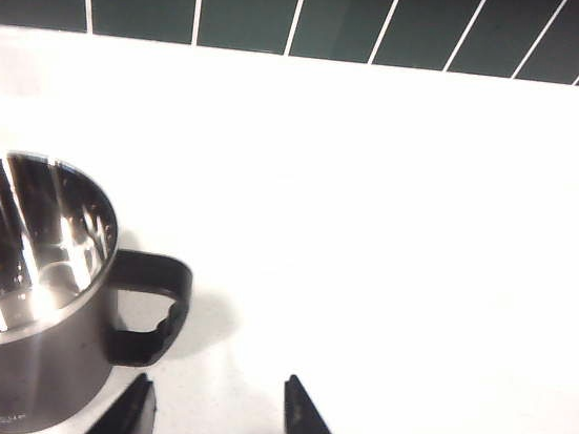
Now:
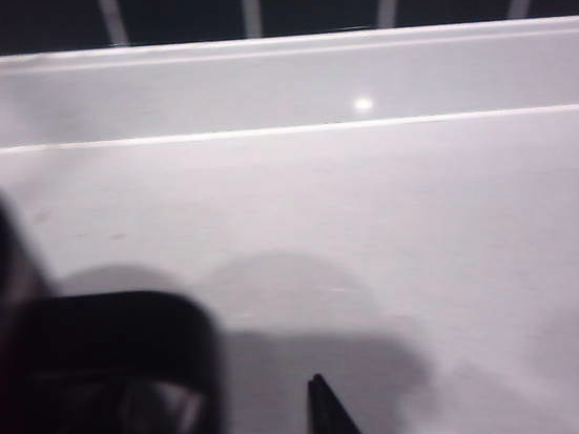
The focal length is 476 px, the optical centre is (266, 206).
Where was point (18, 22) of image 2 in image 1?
[9, 2]
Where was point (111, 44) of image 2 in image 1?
[85, 30]
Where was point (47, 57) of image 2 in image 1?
[28, 31]
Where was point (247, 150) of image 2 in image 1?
[179, 124]
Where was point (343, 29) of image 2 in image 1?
[257, 48]
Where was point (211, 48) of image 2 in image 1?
[161, 46]
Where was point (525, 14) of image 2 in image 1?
[375, 58]
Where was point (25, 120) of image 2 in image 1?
out of view
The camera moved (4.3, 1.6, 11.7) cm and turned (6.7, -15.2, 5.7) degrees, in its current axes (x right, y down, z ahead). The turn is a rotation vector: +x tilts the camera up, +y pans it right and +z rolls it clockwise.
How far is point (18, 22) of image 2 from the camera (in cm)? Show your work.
Same point in image 1: (9, 2)
Lens distortion: small
Corrected for the turn = (9, 2) rotated by (-6.7, 15.2, -5.7) degrees = (147, 98)
Shift in x = 147 - 18 = 129 px
Pixels from centre = 147 - 266 = -119 px
Depth = (focal length * move right - pixels from centre * move ahead) / shift = (476 * 4.3 - (-119) * 11.7) / 129 = (2046.8 - (-1392.3)) / 129 = 3439.1 / 129 = 26.7 cm
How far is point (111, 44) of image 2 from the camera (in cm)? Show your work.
Same point in image 1: (85, 30)
Lens distortion: small
Corrected for the turn = (85, 30) rotated by (-6.7, 15.2, -5.7) degrees = (210, 111)
Shift in x = 210 - 111 = 99 px
Pixels from centre = 210 - 266 = -56 px
Depth = (focal length * move right - pixels from centre * move ahead) / shift = (476 * 4.3 - (-56) * 11.7) / 99 = (2046.8 - (-655.2)) / 99 = 2702 / 99 = 27.3 cm
